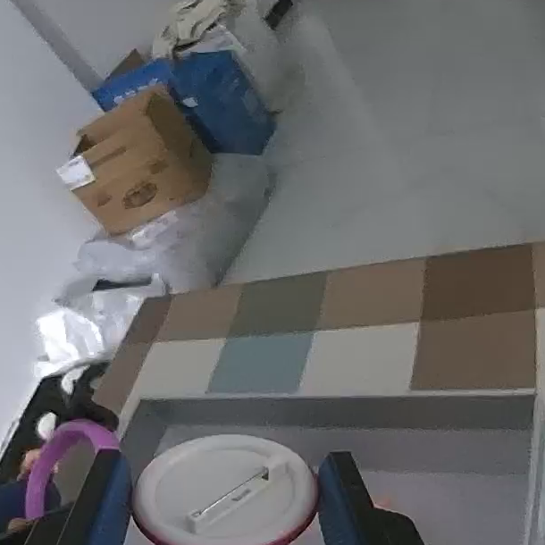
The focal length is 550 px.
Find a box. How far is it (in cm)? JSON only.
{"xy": [139, 163], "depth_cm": 110.8}
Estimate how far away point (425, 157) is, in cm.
104.9
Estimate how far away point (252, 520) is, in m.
0.108
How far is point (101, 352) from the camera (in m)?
1.126
